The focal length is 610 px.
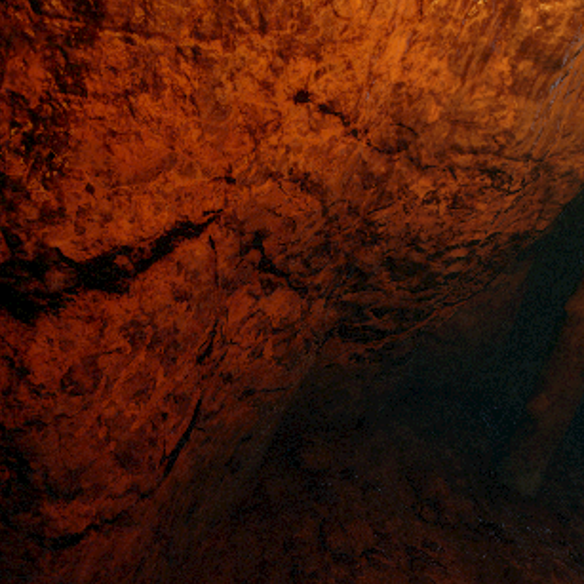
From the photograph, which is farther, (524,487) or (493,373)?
(493,373)

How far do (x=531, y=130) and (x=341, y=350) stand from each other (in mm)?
2010

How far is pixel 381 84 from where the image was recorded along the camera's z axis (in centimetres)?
302

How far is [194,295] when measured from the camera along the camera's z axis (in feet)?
9.09

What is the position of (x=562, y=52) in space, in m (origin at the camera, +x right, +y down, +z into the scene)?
(1.59, -1.42, 3.51)

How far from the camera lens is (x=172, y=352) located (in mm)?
2795

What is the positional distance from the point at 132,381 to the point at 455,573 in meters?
2.54

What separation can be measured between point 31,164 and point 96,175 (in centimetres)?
23

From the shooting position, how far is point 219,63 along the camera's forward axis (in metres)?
2.22

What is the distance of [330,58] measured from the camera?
2641 millimetres

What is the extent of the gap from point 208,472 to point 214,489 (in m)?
0.19

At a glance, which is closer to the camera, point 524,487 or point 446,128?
point 446,128

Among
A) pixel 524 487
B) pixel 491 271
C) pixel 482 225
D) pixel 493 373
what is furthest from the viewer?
pixel 493 373

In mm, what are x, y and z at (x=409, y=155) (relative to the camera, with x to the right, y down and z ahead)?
(696, -831, 3586)

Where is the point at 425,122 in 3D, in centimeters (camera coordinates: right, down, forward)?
(77, -100, 350)

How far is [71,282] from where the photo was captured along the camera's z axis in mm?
2116

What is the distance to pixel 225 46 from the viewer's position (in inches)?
86.2

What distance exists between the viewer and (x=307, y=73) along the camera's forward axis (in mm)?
2591

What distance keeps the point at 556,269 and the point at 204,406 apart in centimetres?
423

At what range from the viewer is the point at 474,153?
3.79 meters

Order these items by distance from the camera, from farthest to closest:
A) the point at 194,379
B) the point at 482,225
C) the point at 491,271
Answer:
the point at 491,271 > the point at 482,225 > the point at 194,379

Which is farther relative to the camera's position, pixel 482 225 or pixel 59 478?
pixel 482 225

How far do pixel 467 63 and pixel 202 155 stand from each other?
1.85 m
